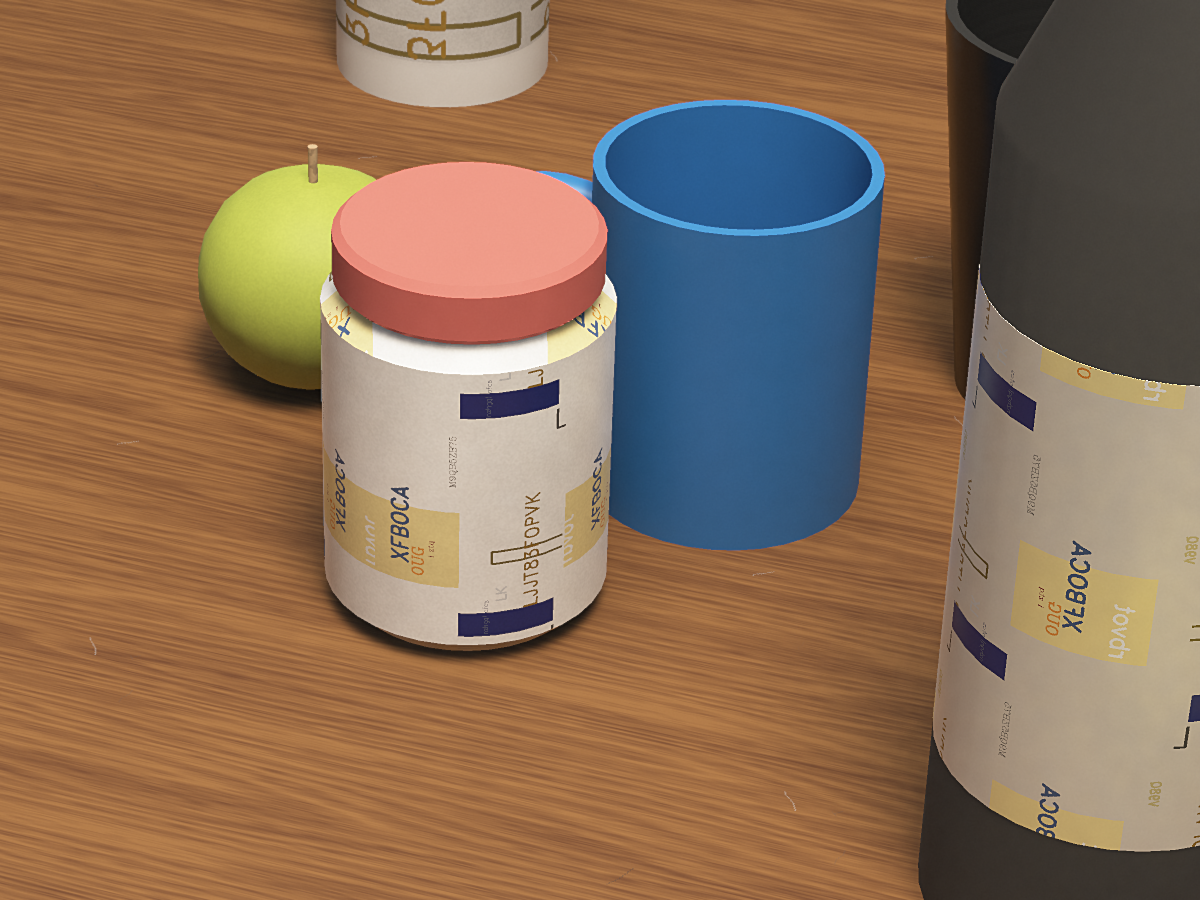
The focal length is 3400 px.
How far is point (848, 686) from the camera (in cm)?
79.9
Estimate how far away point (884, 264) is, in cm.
97.2
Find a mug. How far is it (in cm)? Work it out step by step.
Pixel: (737, 318)
Edges: (695, 101), (789, 542)
Size in the image = sqrt((789 - 695)^2 + (542 - 101)^2) = 451 px
Real size: about 11.3 cm
Distance = focal length * real size / size in the image = 3400 * 11.3 / 451 = 85.2 cm
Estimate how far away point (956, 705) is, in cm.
69.8
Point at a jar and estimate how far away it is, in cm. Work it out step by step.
Pixel: (467, 404)
Edges: (468, 162), (468, 650)
Size in the image = 650 - 162 = 488 px
Real size: about 11.5 cm
Distance = focal length * real size / size in the image = 3400 * 11.5 / 488 = 80.1 cm
